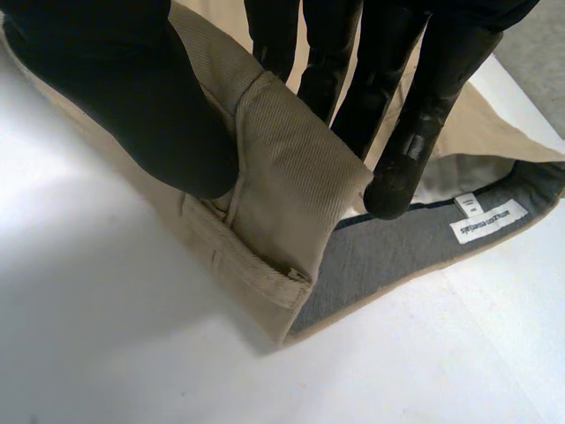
Q: what depth is pixel x=26, y=85 at
A. 3.8 centimeters B. 7.7 centimeters C. 31.7 centimeters D. 15.7 centimeters
A: D
Q: Out of pixel x=76, y=151 and pixel x=119, y=336, which is closer in?
A. pixel x=119, y=336 B. pixel x=76, y=151
A: A
Q: How far into the scene is pixel x=478, y=406, counting from the camera?
A. 6.2 centimeters B. 11.1 centimeters C. 3.5 centimeters D. 19.9 centimeters
A: D
Q: What is the direct line distance between pixel x=33, y=322 and pixel x=76, y=151?
A. 7.3 centimeters B. 12.3 centimeters C. 20.5 centimeters
A: A
Q: Could you tell me how far apart pixel x=395, y=306 and pixel x=26, y=85 really are?
A. 101.2 centimeters B. 47.1 centimeters C. 21.9 centimeters
A: C
